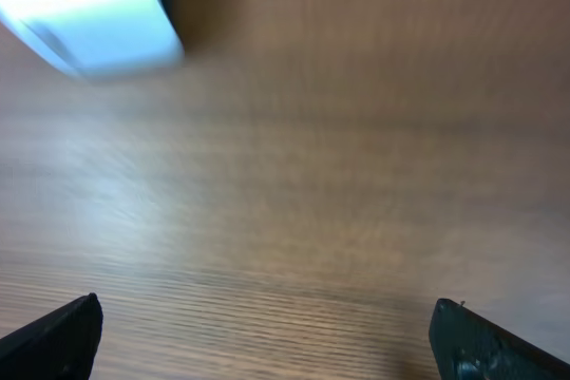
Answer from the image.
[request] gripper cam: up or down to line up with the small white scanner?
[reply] up
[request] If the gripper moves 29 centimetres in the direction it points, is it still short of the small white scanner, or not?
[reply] no
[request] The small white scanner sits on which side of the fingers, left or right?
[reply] left
